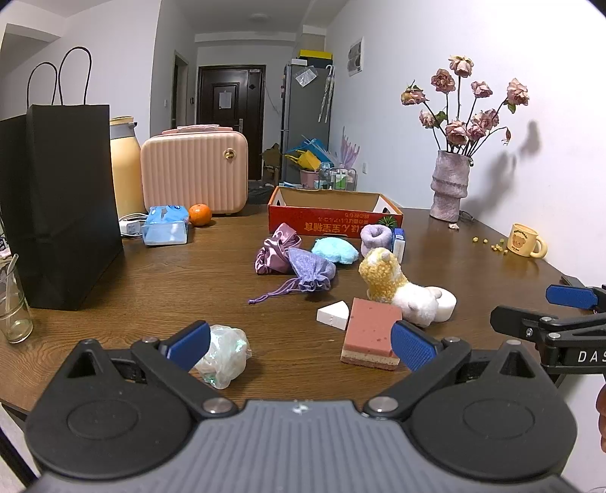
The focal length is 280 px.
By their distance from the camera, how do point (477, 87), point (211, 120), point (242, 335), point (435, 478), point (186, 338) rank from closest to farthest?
point (435, 478) < point (186, 338) < point (242, 335) < point (477, 87) < point (211, 120)

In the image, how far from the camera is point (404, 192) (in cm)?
159.1

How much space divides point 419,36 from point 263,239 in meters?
1.51

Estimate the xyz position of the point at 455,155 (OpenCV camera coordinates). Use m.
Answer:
(0.501, -0.319, 0.789)

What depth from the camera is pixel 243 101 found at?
4.36m

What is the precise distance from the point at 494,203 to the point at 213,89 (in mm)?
4787

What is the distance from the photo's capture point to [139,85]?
7.045 ft

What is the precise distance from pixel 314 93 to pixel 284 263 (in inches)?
121.48

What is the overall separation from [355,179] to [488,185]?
1550mm

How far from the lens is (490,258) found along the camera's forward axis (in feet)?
2.08

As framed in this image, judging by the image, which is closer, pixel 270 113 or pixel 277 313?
pixel 277 313

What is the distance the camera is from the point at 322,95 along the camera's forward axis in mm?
2954

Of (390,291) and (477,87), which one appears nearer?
(390,291)

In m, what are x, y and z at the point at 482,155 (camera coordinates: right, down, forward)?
(0.716, -0.388, 0.906)

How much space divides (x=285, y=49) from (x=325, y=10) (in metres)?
1.74

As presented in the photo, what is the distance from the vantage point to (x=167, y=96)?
2.79m

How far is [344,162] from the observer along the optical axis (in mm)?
2659

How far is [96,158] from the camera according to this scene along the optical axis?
0.41m

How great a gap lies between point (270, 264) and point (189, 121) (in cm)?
447.5

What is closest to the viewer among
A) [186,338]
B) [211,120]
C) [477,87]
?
[186,338]

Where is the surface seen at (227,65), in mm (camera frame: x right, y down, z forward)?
(-1277, -3216, 3972)

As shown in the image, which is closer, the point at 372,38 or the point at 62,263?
the point at 62,263

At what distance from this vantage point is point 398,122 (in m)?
1.58
